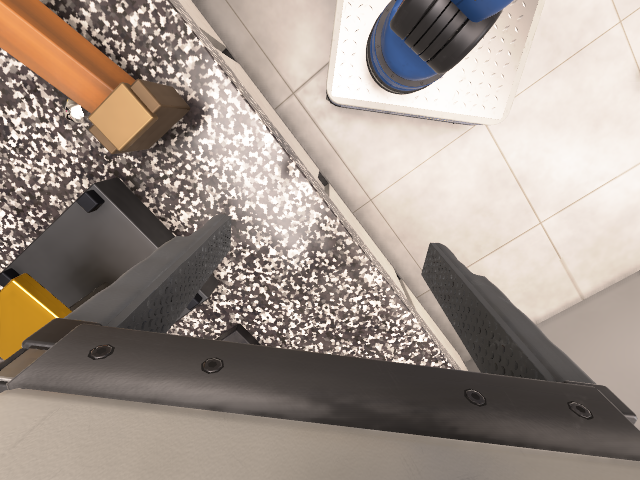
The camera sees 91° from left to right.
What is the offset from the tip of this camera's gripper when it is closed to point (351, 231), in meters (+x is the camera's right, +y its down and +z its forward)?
(0.031, -0.014, 0.163)

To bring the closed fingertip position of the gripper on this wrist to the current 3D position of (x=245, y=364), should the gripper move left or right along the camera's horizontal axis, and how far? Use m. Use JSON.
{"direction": "left", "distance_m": 0.022}

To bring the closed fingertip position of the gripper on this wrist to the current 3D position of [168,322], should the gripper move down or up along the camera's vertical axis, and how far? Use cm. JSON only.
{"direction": "down", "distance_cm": 3.0}

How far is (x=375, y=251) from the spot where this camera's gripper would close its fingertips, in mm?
929

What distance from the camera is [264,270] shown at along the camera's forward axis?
14.56 inches

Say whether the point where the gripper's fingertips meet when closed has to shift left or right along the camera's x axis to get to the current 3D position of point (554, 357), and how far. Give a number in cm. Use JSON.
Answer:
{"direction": "right", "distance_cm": 7.2}

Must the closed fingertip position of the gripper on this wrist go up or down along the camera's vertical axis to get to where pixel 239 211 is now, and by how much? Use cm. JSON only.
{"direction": "up", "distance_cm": 3.5}

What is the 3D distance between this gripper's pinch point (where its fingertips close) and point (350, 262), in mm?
159

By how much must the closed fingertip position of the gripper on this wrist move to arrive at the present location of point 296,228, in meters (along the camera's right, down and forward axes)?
(-0.032, -0.017, 0.142)

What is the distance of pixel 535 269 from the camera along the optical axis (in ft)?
4.489

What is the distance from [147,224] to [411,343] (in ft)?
1.112

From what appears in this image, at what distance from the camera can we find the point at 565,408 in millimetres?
71

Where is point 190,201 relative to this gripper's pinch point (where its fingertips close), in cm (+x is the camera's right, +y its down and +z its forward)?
(-14.7, -4.6, 13.5)

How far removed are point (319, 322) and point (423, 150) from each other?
39.81 inches

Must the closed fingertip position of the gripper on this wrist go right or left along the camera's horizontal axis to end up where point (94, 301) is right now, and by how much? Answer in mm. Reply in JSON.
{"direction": "left", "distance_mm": 78}

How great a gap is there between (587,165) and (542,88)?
357 mm

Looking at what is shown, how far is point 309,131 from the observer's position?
119.5cm

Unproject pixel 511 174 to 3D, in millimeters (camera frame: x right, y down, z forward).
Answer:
(748, -256, 1231)

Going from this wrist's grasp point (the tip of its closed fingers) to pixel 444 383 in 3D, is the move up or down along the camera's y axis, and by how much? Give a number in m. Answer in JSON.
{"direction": "down", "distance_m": 0.029}

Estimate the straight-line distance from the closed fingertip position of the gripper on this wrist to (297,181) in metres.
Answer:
0.144
